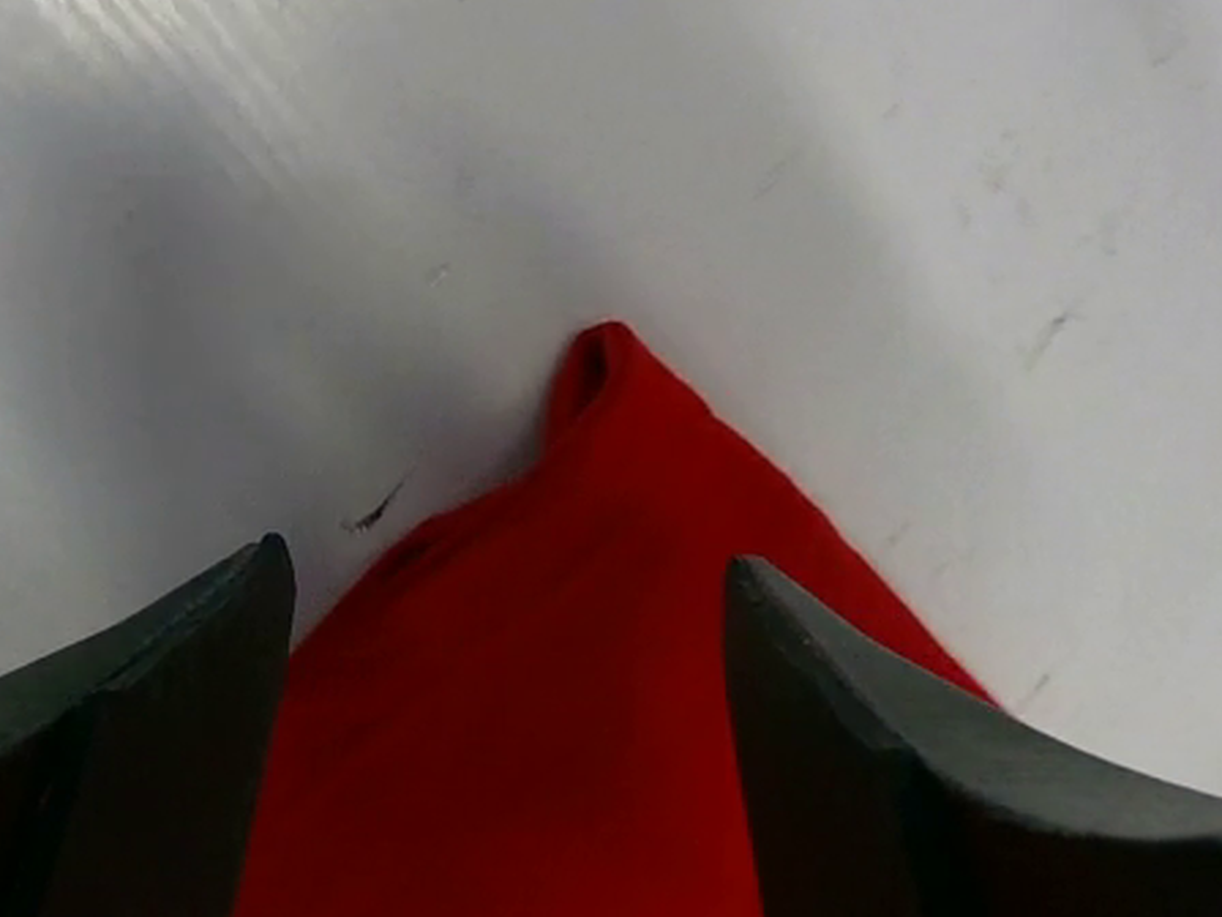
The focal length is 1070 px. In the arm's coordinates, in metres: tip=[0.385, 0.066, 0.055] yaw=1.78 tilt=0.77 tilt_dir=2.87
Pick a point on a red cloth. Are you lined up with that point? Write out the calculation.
Red cloth: pixel (500, 888)
Where the gripper would land if it went straight down: (430, 510)
Error right in the image: about 0.013 m
Error up in the image: about -0.075 m
Image right, in the arm's axes = (cos(yaw), sin(yaw)) = (cos(1.78), sin(1.78)) = (-0.208, 0.978)
Image up, in the arm's axes = (-sin(yaw), cos(yaw)) = (-0.978, -0.208)
Move = error right * image right + error up * image up = 0.013 * (-0.208, 0.978) + (-0.075) * (-0.978, -0.208) = (0.071, 0.028) m
Target = tip + move = (0.385, 0.066) + (0.071, 0.028) = (0.456, 0.094) m
Length of the move = sqrt(0.071^2 + 0.028^2) = 0.076 m
Lined up (within 0.02 m)? 0.076 >= 0.02, so no
